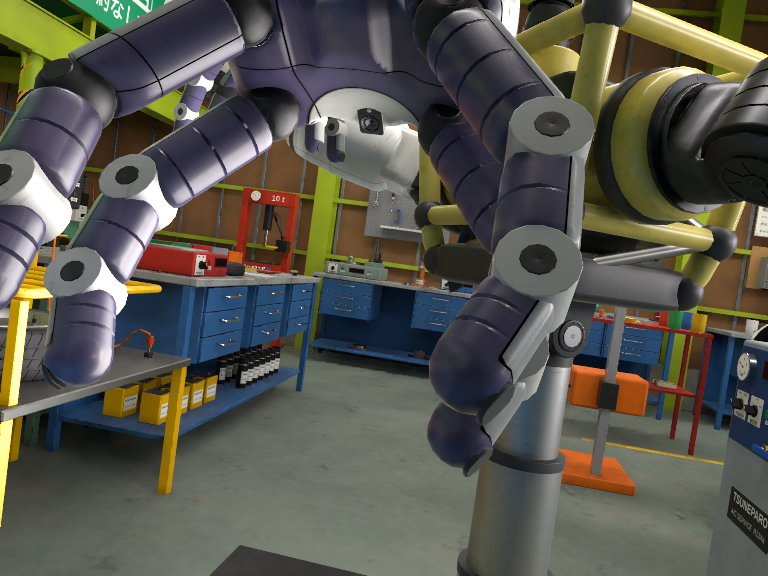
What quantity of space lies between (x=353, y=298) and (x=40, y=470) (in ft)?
11.573

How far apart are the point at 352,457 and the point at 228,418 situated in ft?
2.814

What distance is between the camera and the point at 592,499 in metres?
3.096

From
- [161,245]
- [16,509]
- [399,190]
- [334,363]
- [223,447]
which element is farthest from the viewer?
[334,363]

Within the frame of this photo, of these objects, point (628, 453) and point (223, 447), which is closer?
point (223, 447)

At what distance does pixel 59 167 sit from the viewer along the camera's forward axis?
8.93 inches

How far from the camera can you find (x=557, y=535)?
2.586 m

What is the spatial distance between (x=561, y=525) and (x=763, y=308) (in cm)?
446.9

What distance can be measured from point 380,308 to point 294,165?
1848 mm

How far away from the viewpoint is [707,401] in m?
5.833

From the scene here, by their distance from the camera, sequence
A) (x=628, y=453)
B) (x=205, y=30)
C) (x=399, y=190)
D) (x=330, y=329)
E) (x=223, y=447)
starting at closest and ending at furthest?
(x=205, y=30) → (x=399, y=190) → (x=223, y=447) → (x=628, y=453) → (x=330, y=329)

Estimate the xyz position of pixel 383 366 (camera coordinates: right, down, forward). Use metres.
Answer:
(-0.005, 0.795, 6.190)

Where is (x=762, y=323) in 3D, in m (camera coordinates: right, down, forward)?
(3.699, 0.347, 5.977)

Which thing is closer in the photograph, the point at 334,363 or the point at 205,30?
the point at 205,30

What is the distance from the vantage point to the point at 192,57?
0.259m

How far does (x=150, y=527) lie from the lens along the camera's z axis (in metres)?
2.157

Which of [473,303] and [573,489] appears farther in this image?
[573,489]

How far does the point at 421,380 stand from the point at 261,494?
325.2 cm

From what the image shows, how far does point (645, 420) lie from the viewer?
5313 millimetres

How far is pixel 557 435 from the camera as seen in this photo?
928 mm

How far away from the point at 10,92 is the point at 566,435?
20.465 feet

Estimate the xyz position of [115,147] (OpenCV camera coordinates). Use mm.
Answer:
(-3079, -1611, 7012)

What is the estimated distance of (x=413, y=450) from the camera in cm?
349.8
